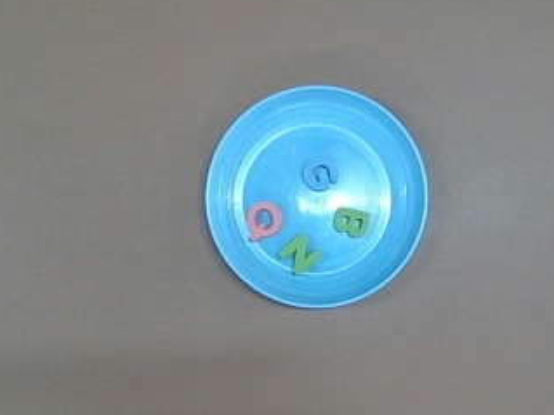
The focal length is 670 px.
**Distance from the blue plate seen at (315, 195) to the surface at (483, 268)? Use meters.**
Approximately 0.169 metres.

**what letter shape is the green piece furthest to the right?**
b

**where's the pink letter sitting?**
it's in the blue dish, next to the green n.

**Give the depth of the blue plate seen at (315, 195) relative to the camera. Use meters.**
Approximately 0.623 metres.

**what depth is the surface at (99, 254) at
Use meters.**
Approximately 0.636 metres.

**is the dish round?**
yes, the dish is round.

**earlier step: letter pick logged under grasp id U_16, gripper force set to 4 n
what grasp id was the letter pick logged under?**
it was logged under grasp id U_16.

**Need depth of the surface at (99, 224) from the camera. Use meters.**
Approximately 0.639 metres.

